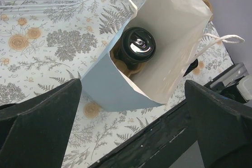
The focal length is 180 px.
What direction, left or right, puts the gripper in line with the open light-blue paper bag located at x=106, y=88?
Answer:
Left, I think.
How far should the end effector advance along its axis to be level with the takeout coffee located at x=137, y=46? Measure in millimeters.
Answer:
211 mm along the approach axis.
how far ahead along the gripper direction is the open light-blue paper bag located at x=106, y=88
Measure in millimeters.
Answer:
About 80 mm.
